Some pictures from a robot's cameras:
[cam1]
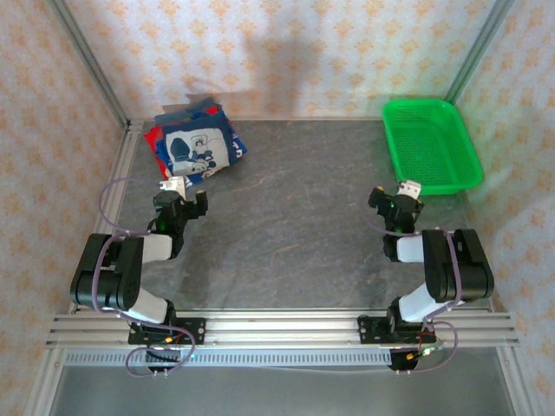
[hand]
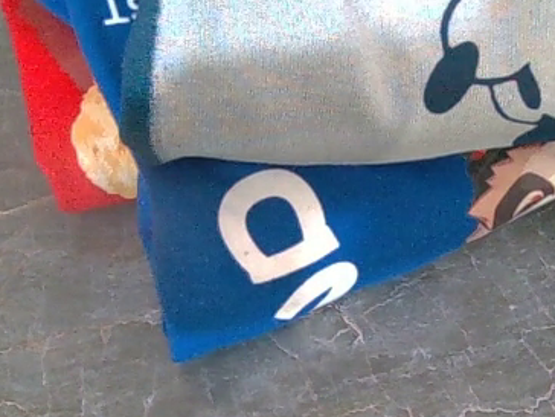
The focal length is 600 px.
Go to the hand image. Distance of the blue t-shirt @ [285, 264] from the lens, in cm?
16.0
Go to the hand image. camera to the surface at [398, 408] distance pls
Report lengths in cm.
16.4
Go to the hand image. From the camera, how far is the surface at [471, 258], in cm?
19.6
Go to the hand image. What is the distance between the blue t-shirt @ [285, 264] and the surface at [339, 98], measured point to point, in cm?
4.8
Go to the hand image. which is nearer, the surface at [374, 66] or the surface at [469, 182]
surface at [374, 66]
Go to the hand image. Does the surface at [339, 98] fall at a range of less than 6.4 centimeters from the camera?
Nope
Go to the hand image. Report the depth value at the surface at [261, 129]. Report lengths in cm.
13.8
